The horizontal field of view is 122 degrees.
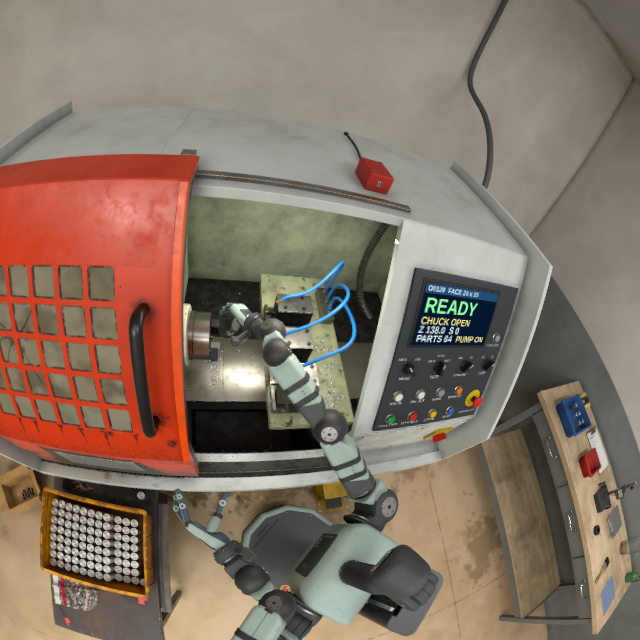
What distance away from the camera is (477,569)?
143.5 cm

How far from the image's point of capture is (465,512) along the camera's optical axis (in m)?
1.722

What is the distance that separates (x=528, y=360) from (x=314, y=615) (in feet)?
8.013

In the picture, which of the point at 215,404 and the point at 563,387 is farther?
the point at 563,387

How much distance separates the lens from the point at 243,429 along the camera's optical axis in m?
1.476

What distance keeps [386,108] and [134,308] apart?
1469 millimetres

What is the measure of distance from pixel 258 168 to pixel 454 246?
1.685 ft

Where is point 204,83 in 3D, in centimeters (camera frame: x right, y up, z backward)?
(-52.8, 108.1, -100.4)

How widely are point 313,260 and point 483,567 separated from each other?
8.065ft

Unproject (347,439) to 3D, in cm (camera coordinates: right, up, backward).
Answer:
(6.9, -30.1, -71.4)

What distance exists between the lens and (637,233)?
114.6 centimetres

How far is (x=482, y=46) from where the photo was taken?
2.970 feet

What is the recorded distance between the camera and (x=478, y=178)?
5.365 ft

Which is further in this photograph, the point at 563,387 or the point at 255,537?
the point at 563,387

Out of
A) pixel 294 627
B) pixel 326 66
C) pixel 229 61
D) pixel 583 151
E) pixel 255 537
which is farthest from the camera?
pixel 583 151

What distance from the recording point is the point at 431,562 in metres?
1.443

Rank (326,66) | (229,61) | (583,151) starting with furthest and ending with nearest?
(583,151)
(326,66)
(229,61)

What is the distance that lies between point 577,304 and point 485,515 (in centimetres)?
175.3

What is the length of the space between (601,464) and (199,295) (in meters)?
2.664

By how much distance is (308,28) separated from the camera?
2.859 ft

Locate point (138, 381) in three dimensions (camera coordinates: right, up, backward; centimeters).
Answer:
(-32.1, -10.9, -45.9)

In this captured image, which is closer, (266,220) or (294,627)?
(294,627)

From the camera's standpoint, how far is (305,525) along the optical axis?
4.149ft
